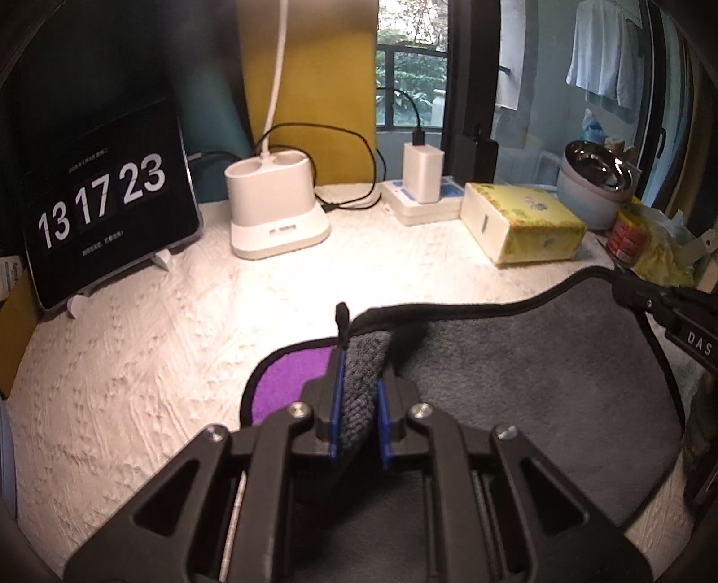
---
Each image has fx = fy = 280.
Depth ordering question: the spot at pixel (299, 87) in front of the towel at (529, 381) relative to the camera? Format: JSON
{"answer": false}
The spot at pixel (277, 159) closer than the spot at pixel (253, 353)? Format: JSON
{"answer": false}
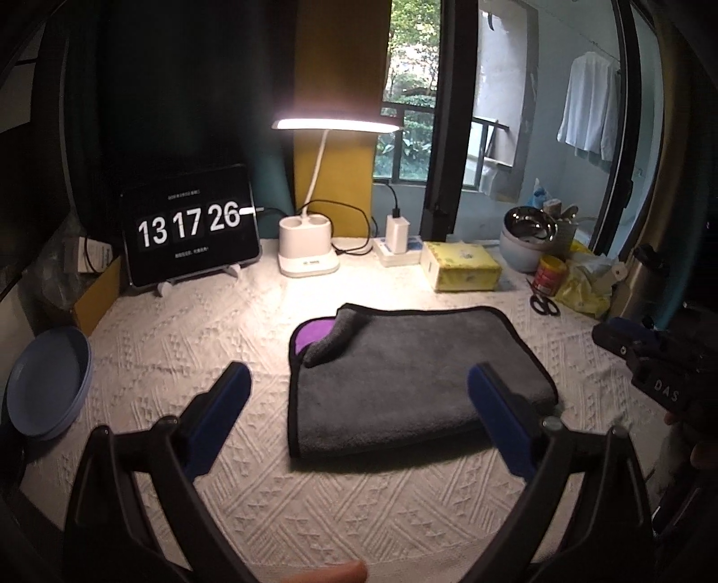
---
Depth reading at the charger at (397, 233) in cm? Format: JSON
{"answer_cm": 46}
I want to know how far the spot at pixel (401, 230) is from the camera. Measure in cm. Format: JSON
{"answer_cm": 46}
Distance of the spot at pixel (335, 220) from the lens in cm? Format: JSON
{"answer_cm": 50}
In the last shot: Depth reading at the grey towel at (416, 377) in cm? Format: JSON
{"answer_cm": 28}
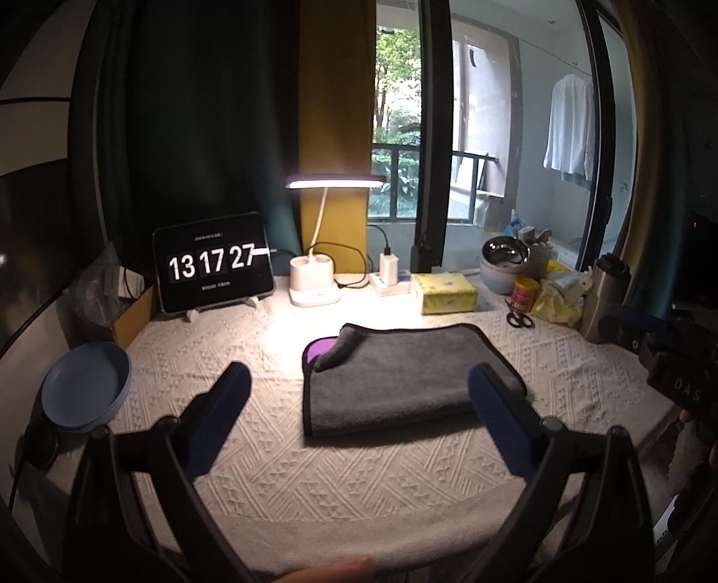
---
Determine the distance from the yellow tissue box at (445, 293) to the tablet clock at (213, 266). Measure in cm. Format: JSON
{"answer_cm": 46}
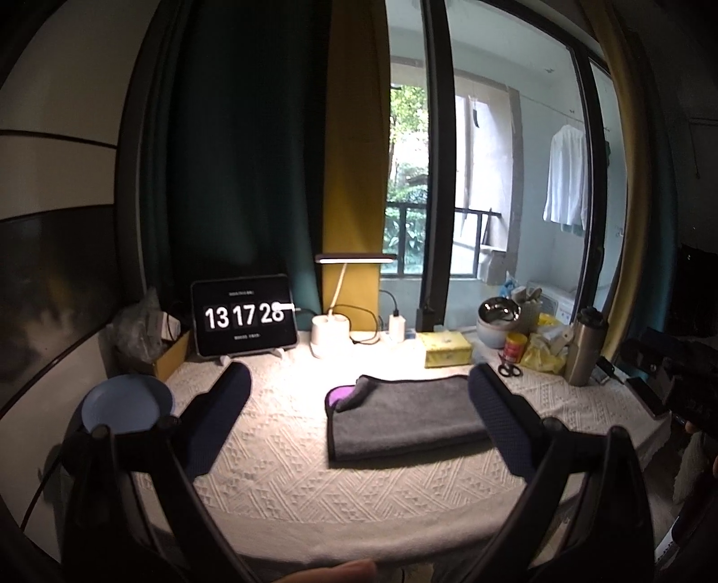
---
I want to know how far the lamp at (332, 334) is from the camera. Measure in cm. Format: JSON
{"answer_cm": 66}
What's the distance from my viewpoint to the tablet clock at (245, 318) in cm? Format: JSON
{"answer_cm": 61}
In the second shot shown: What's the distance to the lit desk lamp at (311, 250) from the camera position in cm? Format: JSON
{"answer_cm": 47}
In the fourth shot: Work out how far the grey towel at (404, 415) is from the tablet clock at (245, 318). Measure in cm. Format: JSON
{"answer_cm": 41}
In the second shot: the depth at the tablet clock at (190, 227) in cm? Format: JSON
{"answer_cm": 40}
